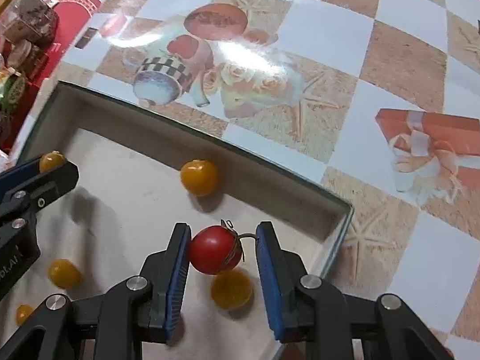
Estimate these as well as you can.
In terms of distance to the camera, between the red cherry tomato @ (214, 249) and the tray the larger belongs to the tray.
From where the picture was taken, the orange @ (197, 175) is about 14.4 cm away.
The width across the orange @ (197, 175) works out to 2.1 cm.
